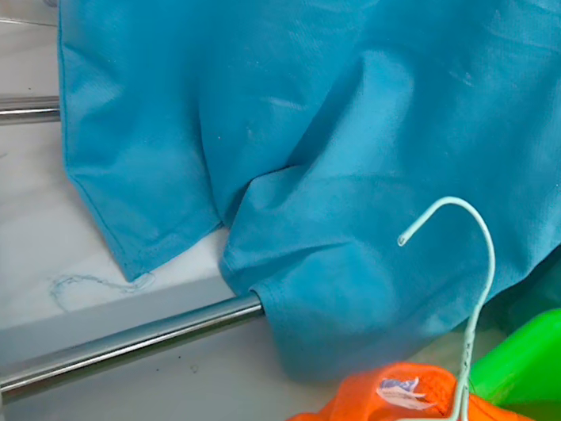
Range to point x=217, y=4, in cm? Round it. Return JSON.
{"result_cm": 29}
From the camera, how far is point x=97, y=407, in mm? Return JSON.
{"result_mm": 302}
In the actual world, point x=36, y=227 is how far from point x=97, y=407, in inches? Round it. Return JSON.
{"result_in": 4}
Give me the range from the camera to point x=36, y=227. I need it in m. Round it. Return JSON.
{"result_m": 0.34}
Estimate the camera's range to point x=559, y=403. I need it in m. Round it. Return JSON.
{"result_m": 0.35}
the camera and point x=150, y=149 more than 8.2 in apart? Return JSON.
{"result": true}
